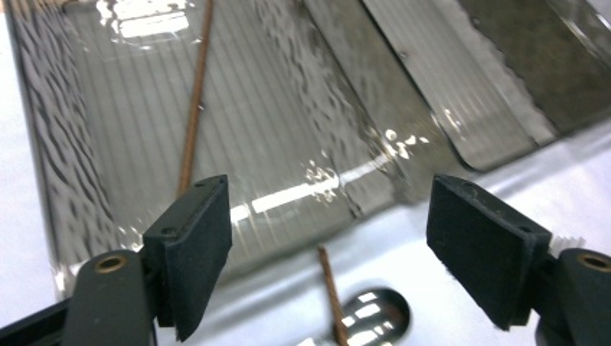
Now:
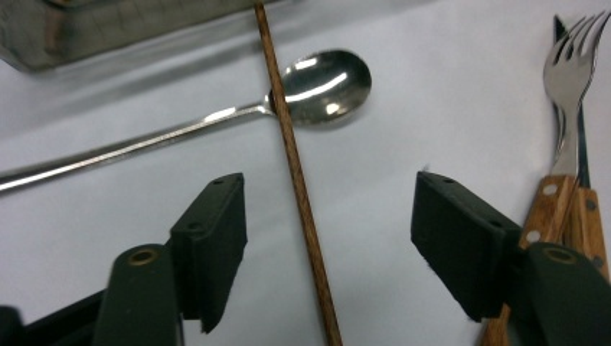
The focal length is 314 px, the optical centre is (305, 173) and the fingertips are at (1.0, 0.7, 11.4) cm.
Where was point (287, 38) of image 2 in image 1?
[343, 268]
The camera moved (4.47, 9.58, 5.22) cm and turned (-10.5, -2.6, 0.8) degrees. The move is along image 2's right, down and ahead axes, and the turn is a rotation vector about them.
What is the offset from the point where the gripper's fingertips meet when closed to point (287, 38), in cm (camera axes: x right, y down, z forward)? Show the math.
Match in image 1: (343, 268)
Lens distortion: small
With the camera's turn undone = (343, 268) rotated by (10.5, 2.6, -0.8) degrees = (357, 208)
Disparity in y = 208 - 38 = 170 px
Pixels from centre = 208 - 173 = 35 px
Depth = (focal length * move down - pixels from centre * move ahead) / disparity = (314 * 9.58 - 35 * 5.22) / 170 = (3008.12 - 182.7) / 170 = 2825.42 / 170 = 16.6 cm
Right of the camera = (x - centre x) * depth / focal length = (287 - 305) * 16.6 / 314 = -1.0 cm
Down from the camera = (y - centre y) * depth / focal length = (38 - 173) * 16.6 / 314 = -7.1 cm
From the fingertips = (right, down, depth) - fingertips = (-1.0, -7.1, 16.6) - (1.0, 0.7, 11.4) = (-2.0, -7.8, 5.2) cm
Would closing now pinch that exact spot? no
